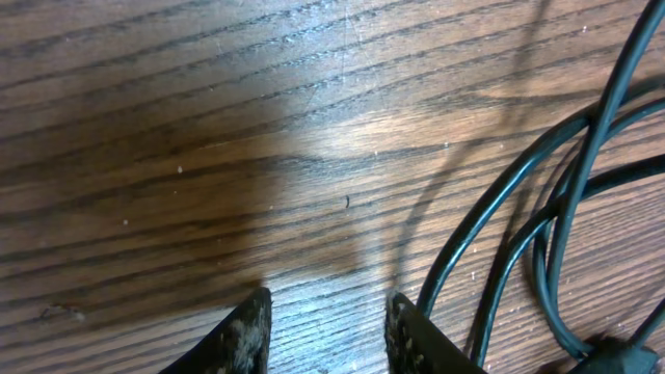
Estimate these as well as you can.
Input: What's nearer the camera in this picture, the spot at pixel column 458, row 183 or the spot at pixel column 98, row 154? Reply in plain English.
Output: It's the spot at pixel column 98, row 154.
Input: What's nearer the camera in this picture, the spot at pixel column 482, row 313 or the spot at pixel column 163, row 310? Reply in plain English.
Output: It's the spot at pixel column 163, row 310.
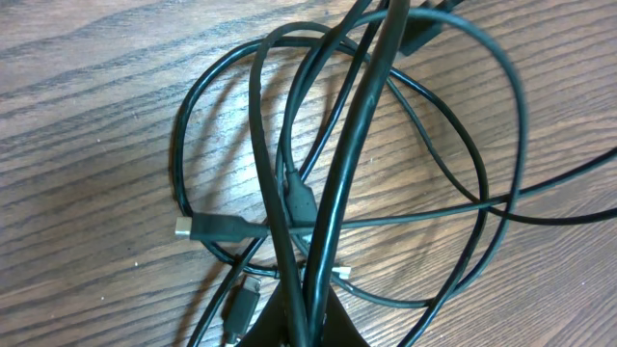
Input: What's nearer the camera in this picture, the spot at pixel column 23, row 113 or the spot at pixel column 561, row 289? Reply in plain English.
Output: It's the spot at pixel column 23, row 113.
Input: What's nearer the camera in this picture, the spot at pixel column 223, row 296 or the spot at pixel column 359, row 203? Reply in plain English.
Output: It's the spot at pixel column 223, row 296.
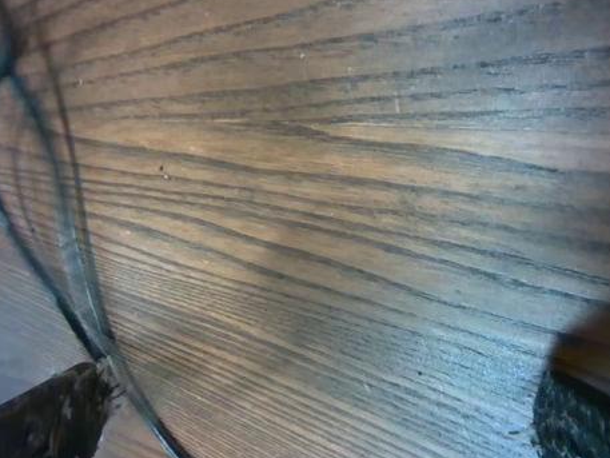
Input: What's nearer the camera in this picture, the spot at pixel column 401, row 377 or the spot at pixel column 533, row 84? Reply in plain English.
Output: It's the spot at pixel column 533, row 84.
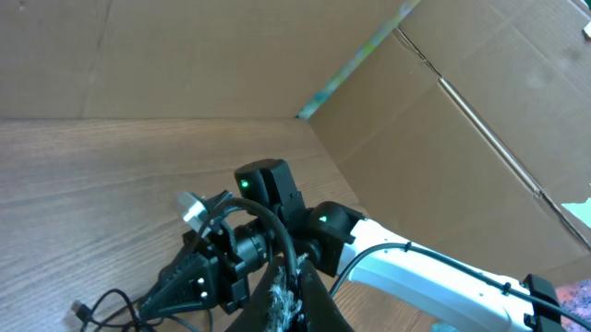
Input: What's nearer the camera in this picture, the spot at pixel column 66, row 83 or the spot at pixel column 370, row 157? Reply in plain English.
Output: It's the spot at pixel column 66, row 83.
